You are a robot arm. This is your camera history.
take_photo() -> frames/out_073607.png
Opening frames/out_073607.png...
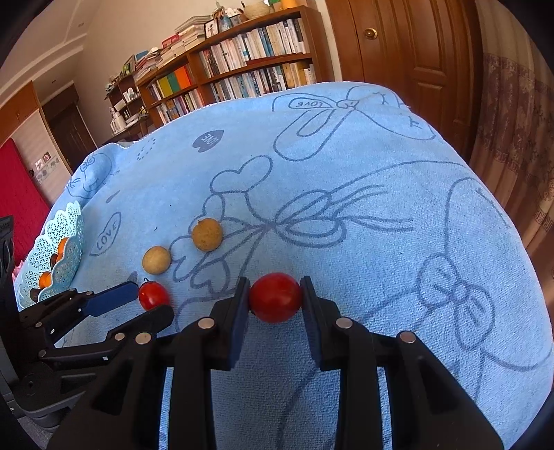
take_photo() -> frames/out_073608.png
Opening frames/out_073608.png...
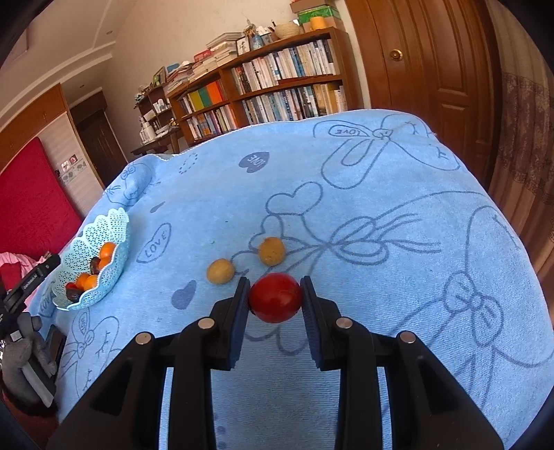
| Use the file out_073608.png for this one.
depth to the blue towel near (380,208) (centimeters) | 22 |
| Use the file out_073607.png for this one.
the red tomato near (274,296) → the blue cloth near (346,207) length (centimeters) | 10 |
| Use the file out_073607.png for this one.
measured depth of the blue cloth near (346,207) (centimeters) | 17 |
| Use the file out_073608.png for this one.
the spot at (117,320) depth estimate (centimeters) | 20 |
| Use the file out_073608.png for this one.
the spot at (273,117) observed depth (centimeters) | 128 |
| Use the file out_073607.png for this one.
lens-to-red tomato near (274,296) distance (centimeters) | 11 |
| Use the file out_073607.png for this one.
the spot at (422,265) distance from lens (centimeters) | 12 |
